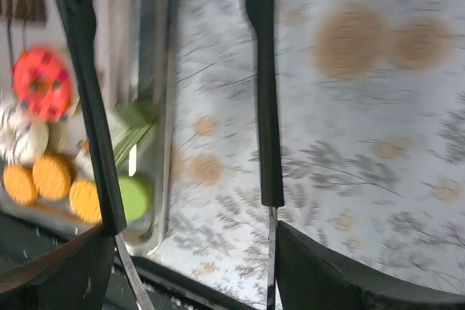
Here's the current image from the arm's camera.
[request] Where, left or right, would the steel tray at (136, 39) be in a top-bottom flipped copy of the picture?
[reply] Left
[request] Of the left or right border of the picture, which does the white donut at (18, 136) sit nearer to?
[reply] Left
